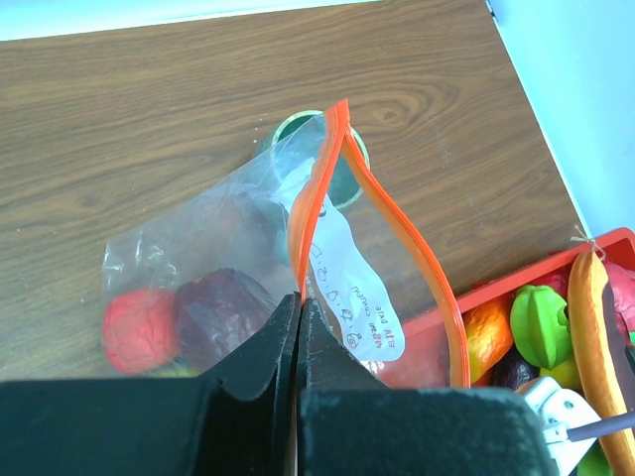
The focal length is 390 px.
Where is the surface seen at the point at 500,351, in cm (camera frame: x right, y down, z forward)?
(18.9, 11.8, 41.2)

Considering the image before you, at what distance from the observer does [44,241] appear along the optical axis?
0.321 m

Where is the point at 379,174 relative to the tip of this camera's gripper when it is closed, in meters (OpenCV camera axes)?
(0.074, -0.104, 0.308)

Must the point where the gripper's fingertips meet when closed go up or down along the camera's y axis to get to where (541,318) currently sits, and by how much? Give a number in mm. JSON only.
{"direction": "down", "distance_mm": 53}

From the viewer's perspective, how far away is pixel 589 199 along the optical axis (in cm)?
60.1

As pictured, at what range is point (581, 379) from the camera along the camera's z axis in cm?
37.3

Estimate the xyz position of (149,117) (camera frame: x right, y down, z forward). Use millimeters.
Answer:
(-169, -119, 371)

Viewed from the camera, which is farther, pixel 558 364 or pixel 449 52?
pixel 449 52

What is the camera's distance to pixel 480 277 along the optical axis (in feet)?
1.587

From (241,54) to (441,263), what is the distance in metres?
0.330

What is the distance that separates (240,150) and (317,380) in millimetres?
356

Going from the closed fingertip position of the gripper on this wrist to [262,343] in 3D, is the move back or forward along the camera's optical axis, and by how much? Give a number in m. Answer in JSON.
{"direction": "back", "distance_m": 0.053}

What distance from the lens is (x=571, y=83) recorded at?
22.32 inches

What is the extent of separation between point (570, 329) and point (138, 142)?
470mm

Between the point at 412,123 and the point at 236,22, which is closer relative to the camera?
the point at 236,22

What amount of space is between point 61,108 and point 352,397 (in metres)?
0.414

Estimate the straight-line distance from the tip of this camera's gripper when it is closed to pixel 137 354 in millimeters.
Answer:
192

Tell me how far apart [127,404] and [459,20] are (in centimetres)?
66.3

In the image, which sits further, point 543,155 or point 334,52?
point 543,155

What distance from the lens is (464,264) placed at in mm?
478

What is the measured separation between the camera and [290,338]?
3.96 inches

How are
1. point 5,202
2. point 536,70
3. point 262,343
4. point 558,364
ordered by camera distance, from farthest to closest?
1. point 536,70
2. point 558,364
3. point 5,202
4. point 262,343

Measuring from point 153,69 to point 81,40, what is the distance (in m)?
0.065

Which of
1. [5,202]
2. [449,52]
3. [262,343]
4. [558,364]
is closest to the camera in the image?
[262,343]

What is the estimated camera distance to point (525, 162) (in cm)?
55.5

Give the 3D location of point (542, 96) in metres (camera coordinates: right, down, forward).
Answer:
(0.346, -0.229, 0.607)

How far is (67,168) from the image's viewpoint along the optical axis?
1.106 feet
